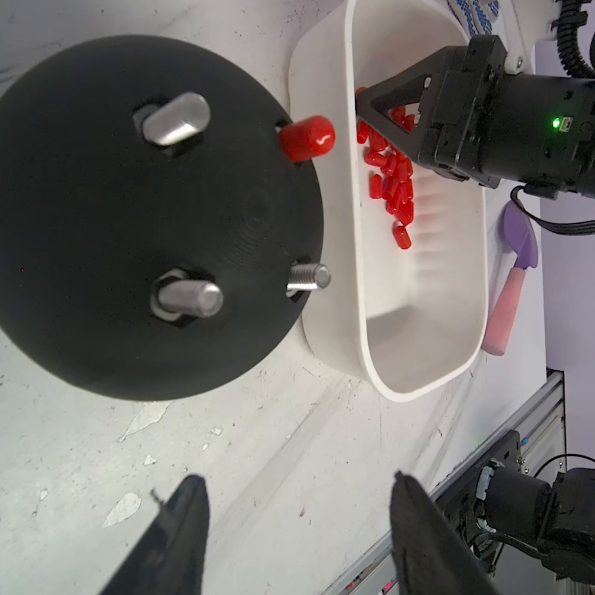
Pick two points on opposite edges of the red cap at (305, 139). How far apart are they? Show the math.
True size ~ 1.6 cm
Opposite edges: (282, 147), (334, 130)
Apparent size = sqrt((334 - 282)**2 + (147 - 130)**2) = 55 px
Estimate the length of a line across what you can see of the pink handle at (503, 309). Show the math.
True size ~ 10.4 cm
Opposite edges: (491, 354), (516, 268)
Apparent size = sqrt((516 - 491)**2 + (354 - 268)**2) = 90 px
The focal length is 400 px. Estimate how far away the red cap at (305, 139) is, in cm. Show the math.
Distance = focal length * true size / apparent size = 400 * 1.6 / 55 = 11.6 cm
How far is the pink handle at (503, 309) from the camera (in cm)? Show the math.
Distance = focal length * true size / apparent size = 400 * 10.4 / 90 = 46.2 cm
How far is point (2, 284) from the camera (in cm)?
10.3
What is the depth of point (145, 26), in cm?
20.9
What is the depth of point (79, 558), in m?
0.188
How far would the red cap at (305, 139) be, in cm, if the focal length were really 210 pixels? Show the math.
Distance = focal length * true size / apparent size = 210 * 1.6 / 55 = 6.1 cm
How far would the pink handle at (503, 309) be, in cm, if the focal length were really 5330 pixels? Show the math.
Distance = focal length * true size / apparent size = 5330 * 10.4 / 90 = 615.9 cm
